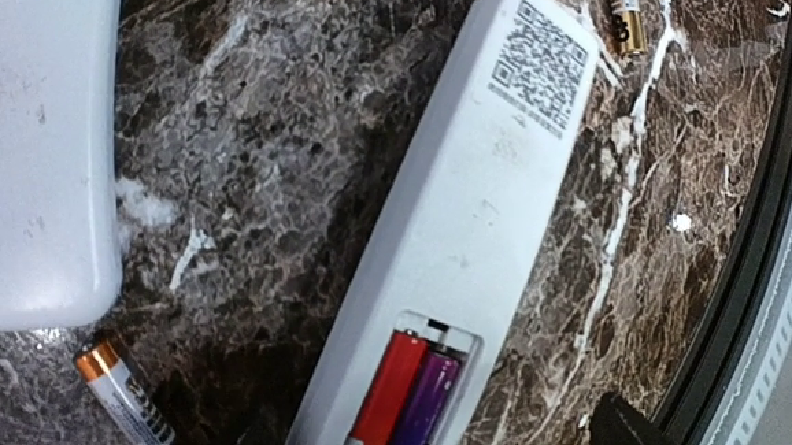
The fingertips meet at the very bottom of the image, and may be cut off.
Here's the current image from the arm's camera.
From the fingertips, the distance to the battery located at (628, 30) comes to 139 mm.
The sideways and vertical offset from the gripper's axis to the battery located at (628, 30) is 68 mm to the right and 72 mm up.
